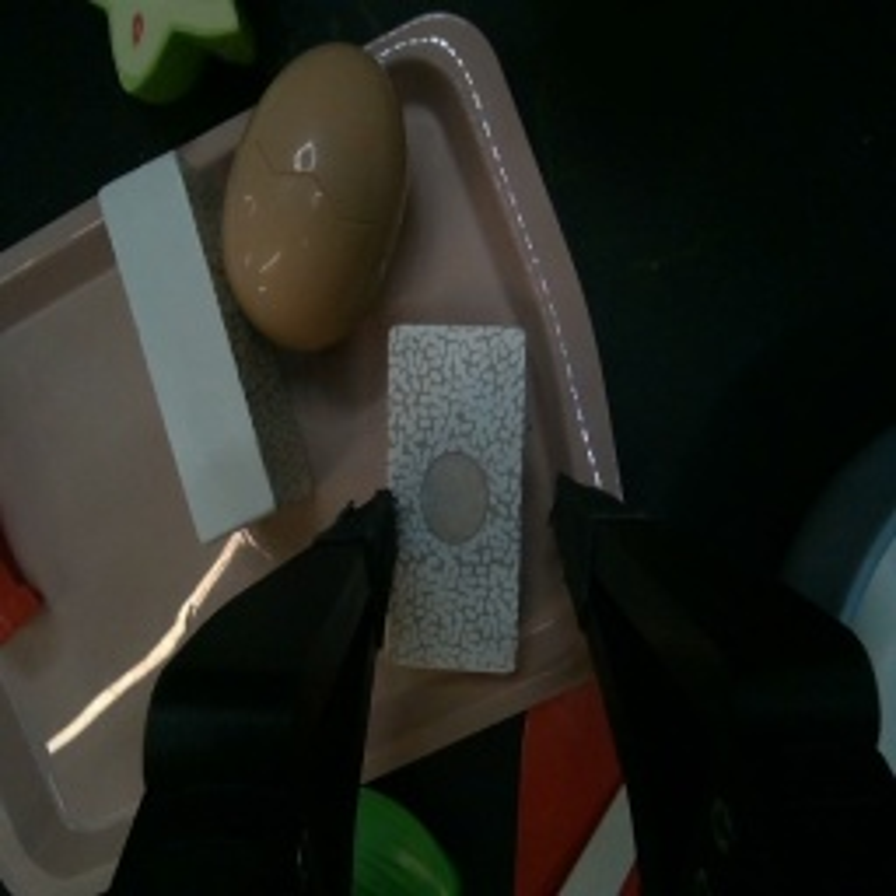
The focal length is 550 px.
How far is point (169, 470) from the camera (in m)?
0.16
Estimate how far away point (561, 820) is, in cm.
15.8
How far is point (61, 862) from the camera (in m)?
0.17
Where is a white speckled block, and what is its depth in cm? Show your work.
Pixel: (456, 393)
Edge pixels: (397, 498), (519, 498)
Size in pixels = 519 − 397 = 122 px
Physical size ≈ 3.1 cm
Distance from the camera = focal length × physical size / size in pixels = 550 × 3.1 / 122 = 14.0 cm
